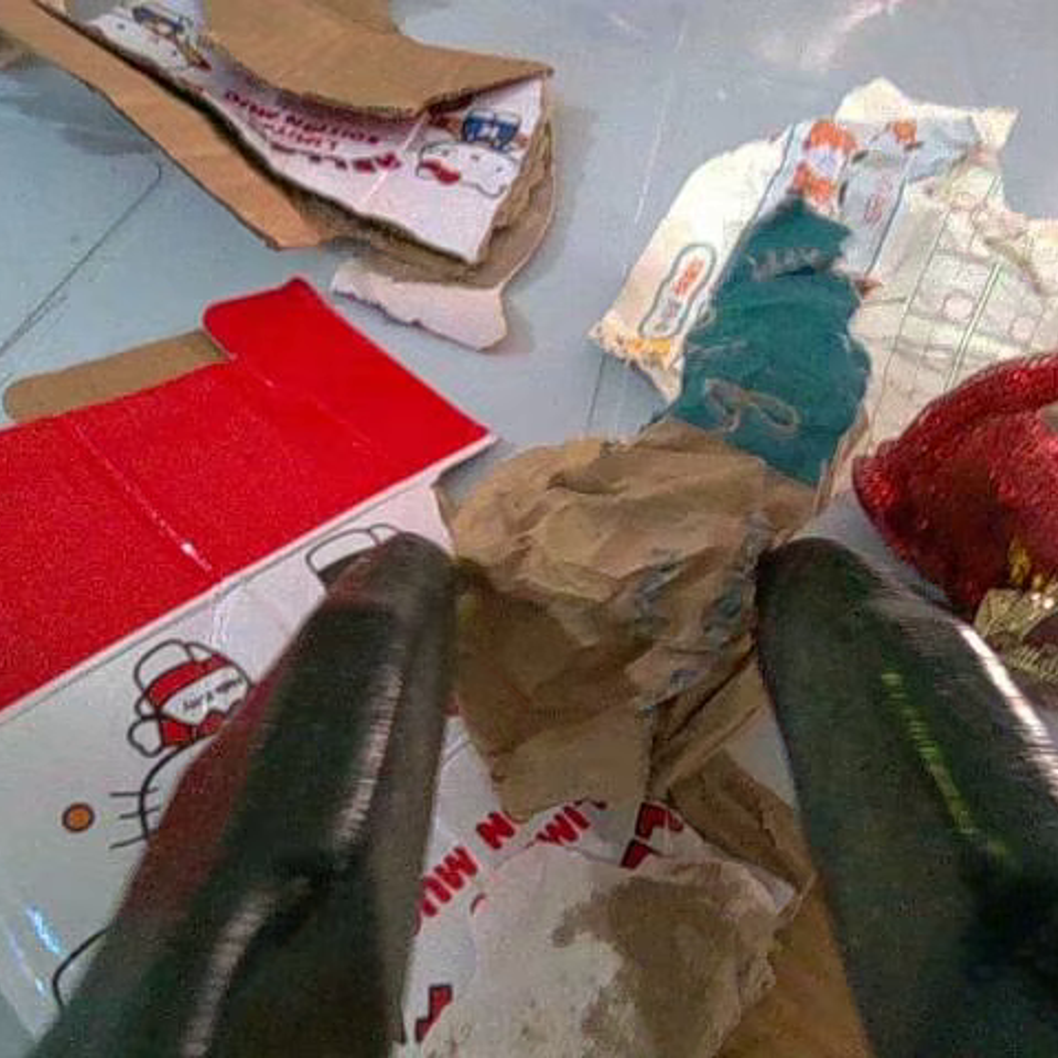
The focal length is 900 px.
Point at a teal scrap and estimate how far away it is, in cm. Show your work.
Position in the image: (776, 373)
Edge pixels: (715, 298), (866, 375)
Size in pixels = sqrt((866 - 715)^2 + (375 - 298)^2) = 169 px
True size: about 2.2 cm
Depth = focal length * true size / size in pixels = 900 * 2.2 / 169 = 11.7 cm
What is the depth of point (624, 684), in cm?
10.7
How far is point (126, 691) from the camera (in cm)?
11.2
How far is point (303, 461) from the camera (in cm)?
14.3
